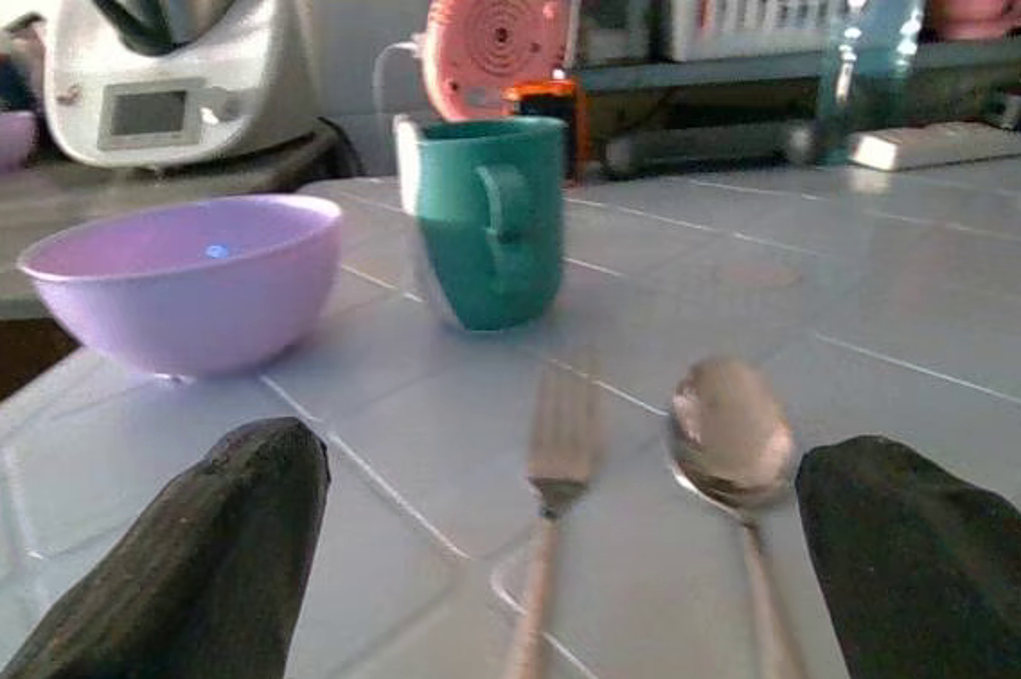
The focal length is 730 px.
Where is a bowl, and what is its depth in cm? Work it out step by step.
Pixel: (200, 288)
Endpoints: (50, 311), (337, 268)
Size in the image = √((337 - 50)² + (311 - 268)²) = 290 px
True size ≈ 12.5 cm
Distance = focal length · true size / size in the image = 730 · 12.5 / 290 = 31.5 cm
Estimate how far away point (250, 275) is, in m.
0.305
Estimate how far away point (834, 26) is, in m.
0.679
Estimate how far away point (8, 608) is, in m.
0.213
